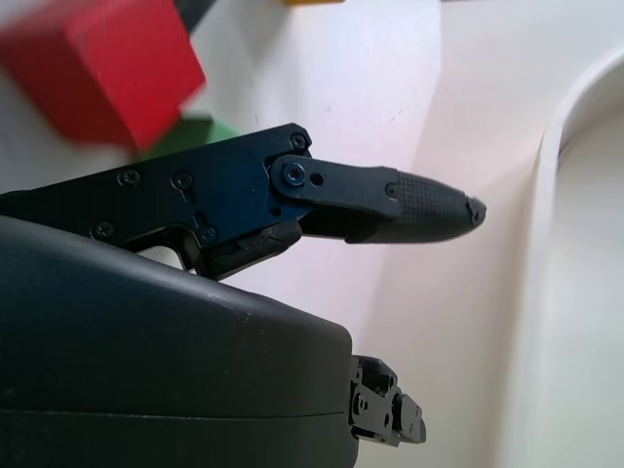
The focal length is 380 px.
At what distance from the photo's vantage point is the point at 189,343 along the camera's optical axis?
0.061 m

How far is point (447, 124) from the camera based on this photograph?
77.9 cm

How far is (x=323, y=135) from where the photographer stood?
37.7cm

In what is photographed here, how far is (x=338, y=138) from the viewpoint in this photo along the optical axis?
41.3 cm

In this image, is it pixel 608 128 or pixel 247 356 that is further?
pixel 608 128

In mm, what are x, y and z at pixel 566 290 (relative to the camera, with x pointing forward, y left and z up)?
(639, -415, -93)

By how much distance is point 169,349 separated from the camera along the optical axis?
0.191 feet

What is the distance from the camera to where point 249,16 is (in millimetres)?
260

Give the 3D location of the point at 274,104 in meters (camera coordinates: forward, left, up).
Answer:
(0.294, 0.035, 0.100)

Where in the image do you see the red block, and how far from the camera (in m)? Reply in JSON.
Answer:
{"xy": [98, 64], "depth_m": 0.130}

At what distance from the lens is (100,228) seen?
0.073 meters

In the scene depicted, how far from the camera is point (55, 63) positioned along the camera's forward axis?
13.0 centimetres

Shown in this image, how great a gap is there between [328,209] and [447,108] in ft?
2.597

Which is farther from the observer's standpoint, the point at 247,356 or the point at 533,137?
the point at 533,137

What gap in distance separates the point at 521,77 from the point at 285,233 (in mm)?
857

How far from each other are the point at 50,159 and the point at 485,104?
0.796 m

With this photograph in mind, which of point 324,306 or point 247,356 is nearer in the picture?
point 247,356
